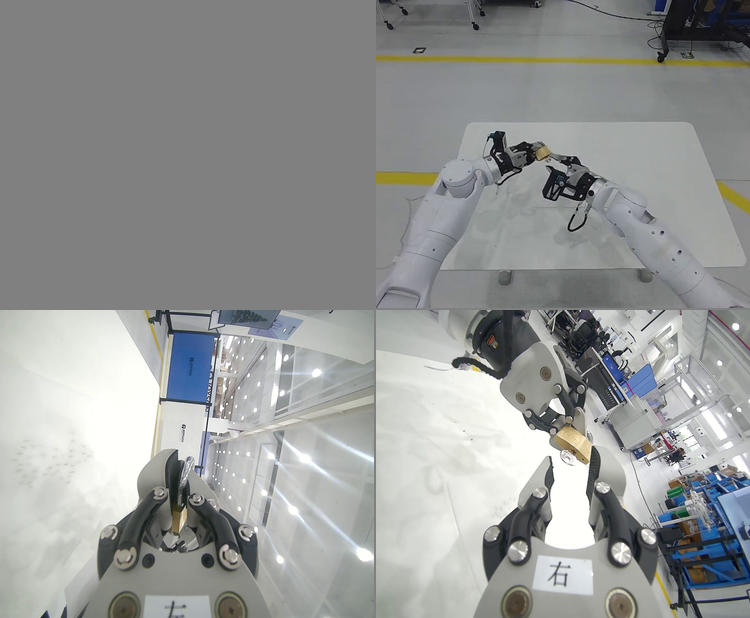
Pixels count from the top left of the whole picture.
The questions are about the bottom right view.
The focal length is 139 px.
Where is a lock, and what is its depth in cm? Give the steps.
Position in the image: (574, 442)
Endpoints: (569, 452), (582, 434)
Span in the image = √((582 - 569)² + (452 - 434)²) = 22 px
True span ≈ 2.5 cm
Depth = focal length × true span / span in the image = 139 × 2.5 / 22 = 15.8 cm
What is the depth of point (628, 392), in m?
2.896
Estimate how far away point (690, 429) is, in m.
4.937
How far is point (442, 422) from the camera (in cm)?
26.0
